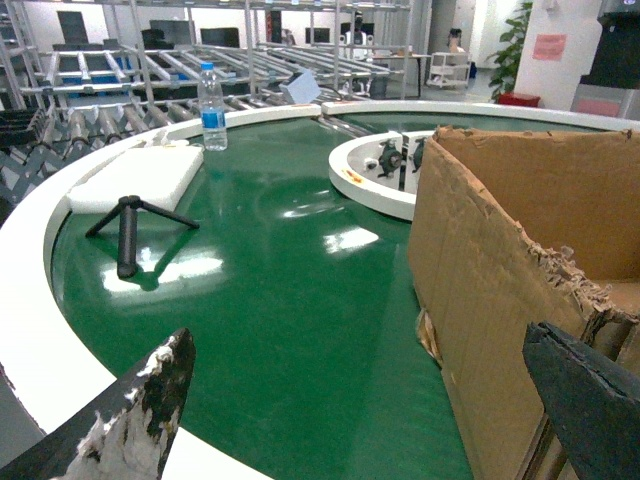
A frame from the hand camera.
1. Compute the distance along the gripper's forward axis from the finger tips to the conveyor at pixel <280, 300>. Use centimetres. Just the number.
32.3
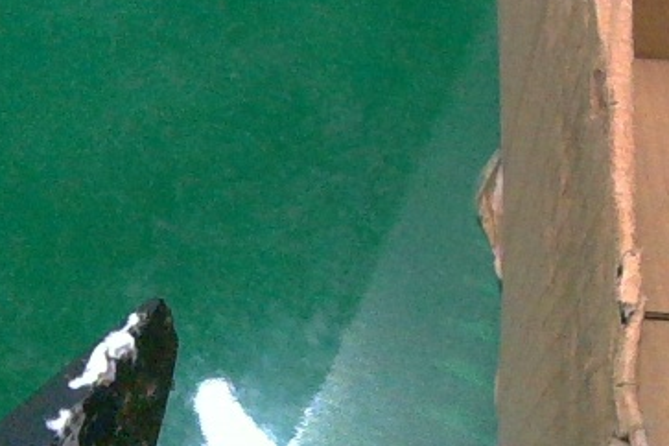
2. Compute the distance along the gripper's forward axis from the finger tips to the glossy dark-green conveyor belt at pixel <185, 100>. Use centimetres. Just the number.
26.6
